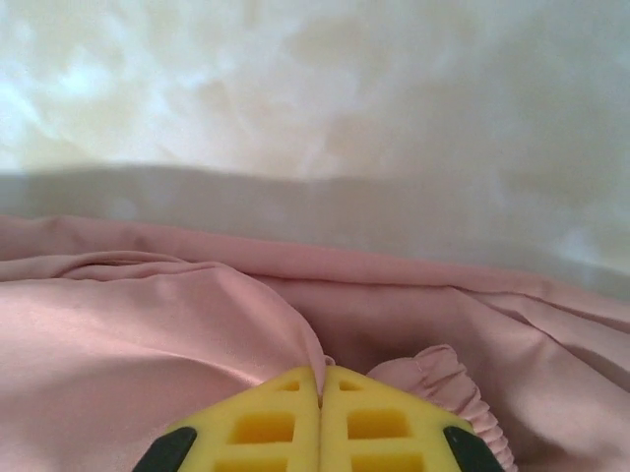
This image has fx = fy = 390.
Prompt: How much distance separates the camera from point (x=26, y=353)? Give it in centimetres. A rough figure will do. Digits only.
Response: 12

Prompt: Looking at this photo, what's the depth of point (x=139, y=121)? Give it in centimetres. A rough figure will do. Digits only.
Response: 14

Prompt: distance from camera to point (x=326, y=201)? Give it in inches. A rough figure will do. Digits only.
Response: 5

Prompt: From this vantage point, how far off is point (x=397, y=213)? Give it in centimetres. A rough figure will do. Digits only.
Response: 12

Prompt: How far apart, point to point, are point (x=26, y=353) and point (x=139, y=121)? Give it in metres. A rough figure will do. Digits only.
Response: 0.09

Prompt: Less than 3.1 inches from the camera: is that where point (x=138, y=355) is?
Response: No

